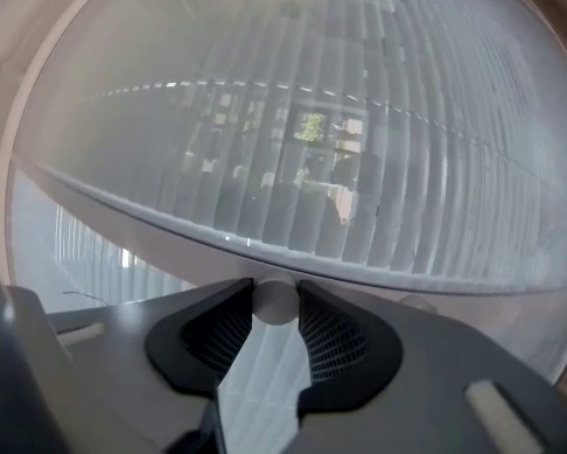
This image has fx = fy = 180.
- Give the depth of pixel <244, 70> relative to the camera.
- 11.3 cm.
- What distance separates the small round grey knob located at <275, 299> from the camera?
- 10.4 cm.
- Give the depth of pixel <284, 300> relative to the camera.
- 10.4 cm.
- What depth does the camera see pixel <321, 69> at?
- 10.7 cm.
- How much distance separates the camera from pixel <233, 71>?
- 11.4 cm.
